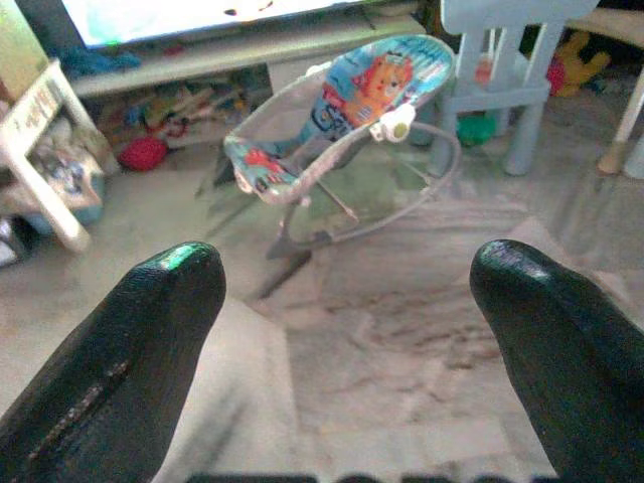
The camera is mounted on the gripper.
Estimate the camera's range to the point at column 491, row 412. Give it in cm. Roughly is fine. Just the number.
78

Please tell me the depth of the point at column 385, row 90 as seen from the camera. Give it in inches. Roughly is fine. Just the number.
45

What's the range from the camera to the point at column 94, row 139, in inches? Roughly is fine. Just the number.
53

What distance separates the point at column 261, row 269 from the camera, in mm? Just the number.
1073

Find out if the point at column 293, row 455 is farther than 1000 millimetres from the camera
No.

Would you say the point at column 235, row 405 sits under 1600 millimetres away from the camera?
Yes.

